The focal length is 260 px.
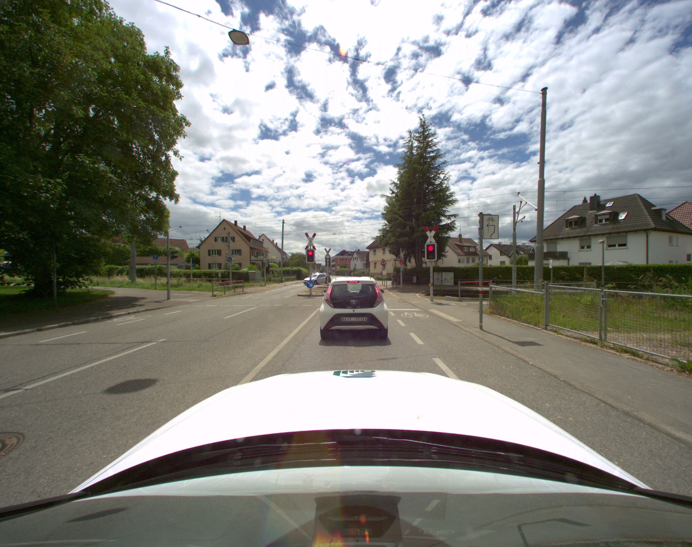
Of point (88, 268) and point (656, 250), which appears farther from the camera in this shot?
point (656, 250)

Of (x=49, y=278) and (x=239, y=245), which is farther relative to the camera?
(x=239, y=245)

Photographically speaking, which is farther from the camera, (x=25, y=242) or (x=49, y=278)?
(x=49, y=278)

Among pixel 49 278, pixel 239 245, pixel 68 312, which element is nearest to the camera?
pixel 68 312

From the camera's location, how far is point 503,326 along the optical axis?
711 cm

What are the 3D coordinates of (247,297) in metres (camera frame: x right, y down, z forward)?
(-7.09, 1.70, 17.77)

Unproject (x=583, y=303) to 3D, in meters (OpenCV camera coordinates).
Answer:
(7.38, 0.99, 8.22)

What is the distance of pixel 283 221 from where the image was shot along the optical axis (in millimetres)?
41506

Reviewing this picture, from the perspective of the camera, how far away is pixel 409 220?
30.2m

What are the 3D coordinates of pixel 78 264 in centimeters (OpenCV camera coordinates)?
(-1539, -45, 1464)

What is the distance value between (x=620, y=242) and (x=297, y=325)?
3883cm

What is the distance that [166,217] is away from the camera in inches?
638

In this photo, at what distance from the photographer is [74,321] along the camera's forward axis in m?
8.52

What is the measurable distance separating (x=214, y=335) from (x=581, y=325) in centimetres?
934

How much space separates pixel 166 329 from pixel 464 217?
17.3 m

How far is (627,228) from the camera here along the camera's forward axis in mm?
28429

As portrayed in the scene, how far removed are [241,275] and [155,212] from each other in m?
20.0

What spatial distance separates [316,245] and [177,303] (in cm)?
892

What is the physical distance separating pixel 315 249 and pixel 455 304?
10057 millimetres

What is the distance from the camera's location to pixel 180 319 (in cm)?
909

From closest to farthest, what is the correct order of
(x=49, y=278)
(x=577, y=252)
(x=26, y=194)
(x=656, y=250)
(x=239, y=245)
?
(x=26, y=194) < (x=49, y=278) < (x=656, y=250) < (x=577, y=252) < (x=239, y=245)

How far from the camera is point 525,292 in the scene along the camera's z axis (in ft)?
24.3

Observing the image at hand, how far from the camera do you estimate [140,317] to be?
974 centimetres
